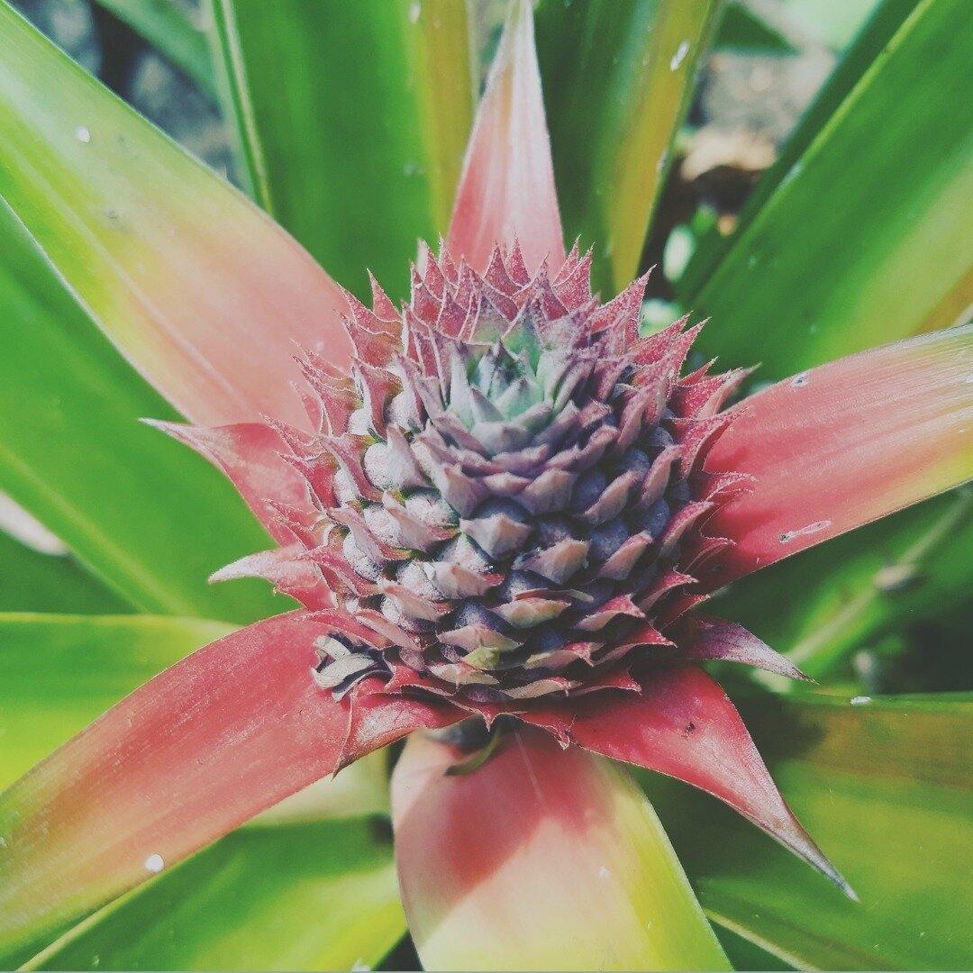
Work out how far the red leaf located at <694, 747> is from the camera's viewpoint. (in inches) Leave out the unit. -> 8.9
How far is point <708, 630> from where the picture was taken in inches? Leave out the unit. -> 9.4
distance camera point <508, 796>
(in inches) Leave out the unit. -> 9.9
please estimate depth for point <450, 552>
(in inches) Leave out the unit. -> 8.8
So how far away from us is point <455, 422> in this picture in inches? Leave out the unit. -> 8.6
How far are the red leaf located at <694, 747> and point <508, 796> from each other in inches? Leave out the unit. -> 1.7
